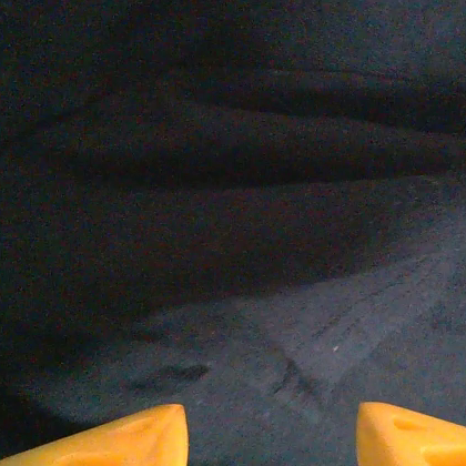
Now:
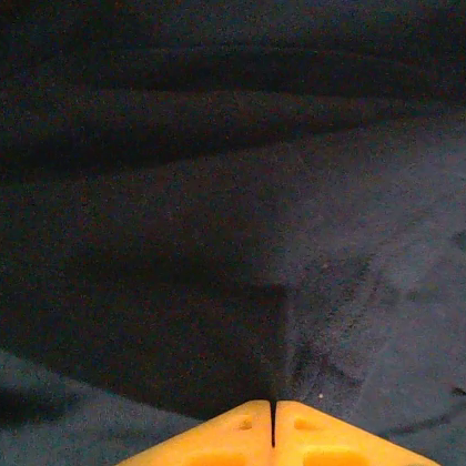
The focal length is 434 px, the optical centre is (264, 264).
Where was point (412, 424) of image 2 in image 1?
hidden
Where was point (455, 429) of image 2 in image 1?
out of view
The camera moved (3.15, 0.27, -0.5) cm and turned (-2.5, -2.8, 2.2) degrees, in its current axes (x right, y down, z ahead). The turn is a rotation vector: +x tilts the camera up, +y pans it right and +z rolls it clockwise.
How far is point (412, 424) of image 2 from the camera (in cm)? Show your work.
Match in image 1: hidden, so can't triangulate
Estimated depth ~ 19.3 cm
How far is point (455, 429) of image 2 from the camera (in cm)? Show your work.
Match in image 1: out of view, so can't triangulate
Estimated depth ~ 20.8 cm
